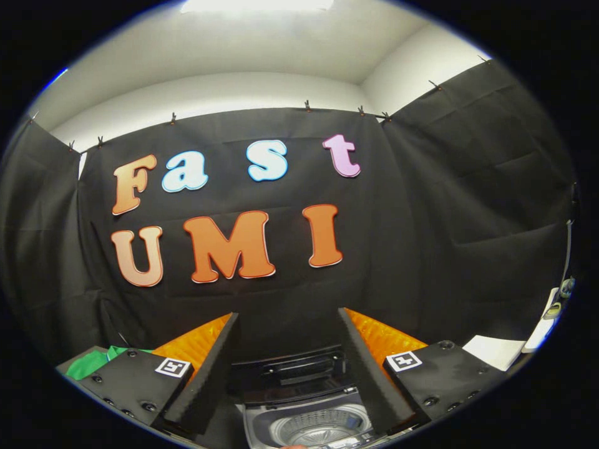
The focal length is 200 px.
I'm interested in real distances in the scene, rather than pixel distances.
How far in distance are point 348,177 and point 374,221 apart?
29.4 centimetres

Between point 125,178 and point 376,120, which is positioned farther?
point 376,120

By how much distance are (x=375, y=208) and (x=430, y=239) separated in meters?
0.374

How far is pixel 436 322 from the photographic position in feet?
2.687

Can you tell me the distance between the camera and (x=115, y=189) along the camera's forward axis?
0.765 m

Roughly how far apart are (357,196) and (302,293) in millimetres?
609

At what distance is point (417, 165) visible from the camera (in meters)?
1.039

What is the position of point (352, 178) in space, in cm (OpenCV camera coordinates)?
(28.2, -28.4, 104.0)

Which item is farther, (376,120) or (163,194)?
(376,120)

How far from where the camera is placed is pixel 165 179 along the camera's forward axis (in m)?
0.849

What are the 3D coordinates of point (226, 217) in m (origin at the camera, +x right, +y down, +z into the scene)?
(-0.318, -0.035, 0.860)

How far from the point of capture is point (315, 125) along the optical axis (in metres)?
1.095

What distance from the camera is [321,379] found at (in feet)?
1.299

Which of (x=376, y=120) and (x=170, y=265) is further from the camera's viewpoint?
(x=376, y=120)

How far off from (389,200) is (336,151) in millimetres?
425

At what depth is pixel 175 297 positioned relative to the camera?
2.475 ft

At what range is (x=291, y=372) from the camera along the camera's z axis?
38.1 cm

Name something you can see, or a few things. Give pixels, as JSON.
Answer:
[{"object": "drum", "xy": [318, 430]}]
